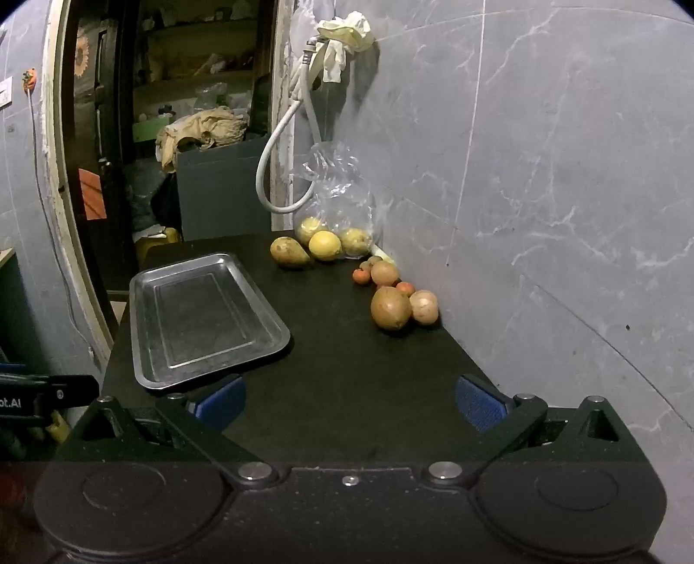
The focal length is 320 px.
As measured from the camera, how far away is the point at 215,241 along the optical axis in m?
0.652

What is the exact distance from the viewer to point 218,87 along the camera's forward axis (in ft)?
5.176

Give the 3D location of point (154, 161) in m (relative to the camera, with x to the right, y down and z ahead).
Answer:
(-1.146, -0.803, 1.486)

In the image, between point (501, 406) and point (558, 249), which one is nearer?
point (501, 406)

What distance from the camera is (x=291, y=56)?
0.685m

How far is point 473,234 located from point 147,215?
5.759 feet

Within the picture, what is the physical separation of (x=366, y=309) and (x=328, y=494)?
0.442m

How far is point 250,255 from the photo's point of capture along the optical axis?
60.9cm

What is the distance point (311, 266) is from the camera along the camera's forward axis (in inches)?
23.30

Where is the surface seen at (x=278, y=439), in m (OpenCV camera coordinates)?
(-0.074, 0.135, 0.293)

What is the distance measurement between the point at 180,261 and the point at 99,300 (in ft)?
2.202

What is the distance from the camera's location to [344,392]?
354mm

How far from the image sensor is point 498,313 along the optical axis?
362 mm

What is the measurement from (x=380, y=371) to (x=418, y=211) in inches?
10.24

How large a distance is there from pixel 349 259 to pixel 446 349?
0.283 m

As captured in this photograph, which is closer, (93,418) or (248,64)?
(93,418)

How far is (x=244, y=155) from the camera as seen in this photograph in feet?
3.784

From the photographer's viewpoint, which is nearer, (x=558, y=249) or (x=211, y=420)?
(x=211, y=420)

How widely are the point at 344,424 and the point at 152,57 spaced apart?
2.220m

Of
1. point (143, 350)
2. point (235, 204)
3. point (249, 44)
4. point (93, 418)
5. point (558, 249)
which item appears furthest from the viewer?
point (249, 44)

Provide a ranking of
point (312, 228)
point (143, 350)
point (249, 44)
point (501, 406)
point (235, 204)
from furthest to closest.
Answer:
point (249, 44), point (235, 204), point (312, 228), point (143, 350), point (501, 406)

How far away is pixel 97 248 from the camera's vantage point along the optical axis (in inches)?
55.18

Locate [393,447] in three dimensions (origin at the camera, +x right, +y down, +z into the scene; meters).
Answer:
(0.039, 0.144, 0.297)
